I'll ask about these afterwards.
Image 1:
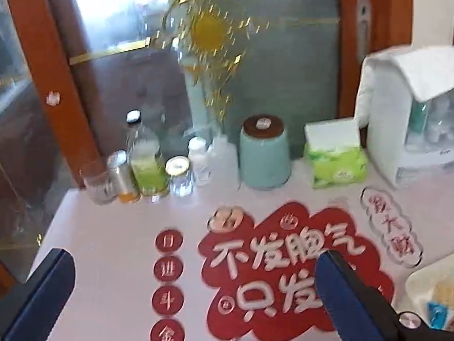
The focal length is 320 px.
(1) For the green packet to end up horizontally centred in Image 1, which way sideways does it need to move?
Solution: left
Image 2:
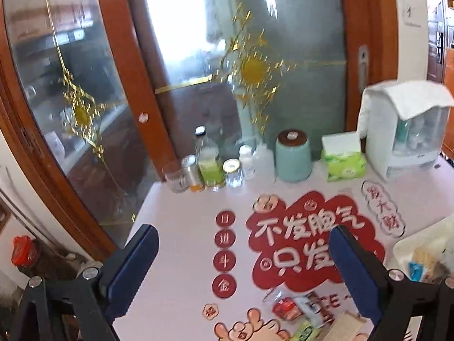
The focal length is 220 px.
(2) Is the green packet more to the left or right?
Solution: right
